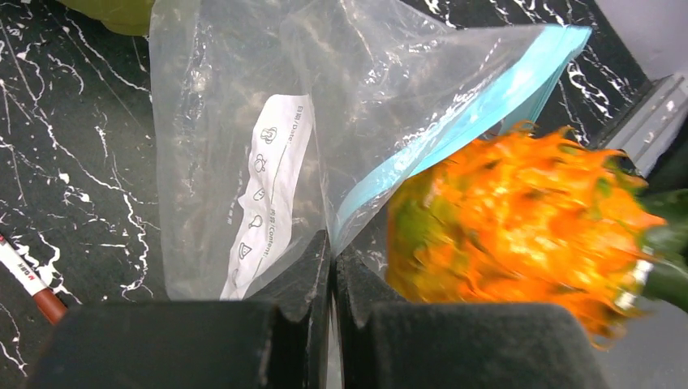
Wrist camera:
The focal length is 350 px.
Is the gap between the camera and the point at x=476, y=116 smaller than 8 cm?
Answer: No.
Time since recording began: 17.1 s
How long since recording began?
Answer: 17.1 seconds
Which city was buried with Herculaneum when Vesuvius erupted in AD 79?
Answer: Pompeii was buried in the same eruption.
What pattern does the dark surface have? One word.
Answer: Marble
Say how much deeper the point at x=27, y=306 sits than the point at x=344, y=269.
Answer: 15.5 cm.
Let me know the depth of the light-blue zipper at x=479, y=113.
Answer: 12.7 cm.
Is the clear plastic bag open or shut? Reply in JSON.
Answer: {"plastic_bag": "open"}
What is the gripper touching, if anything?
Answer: A clear plastic bag
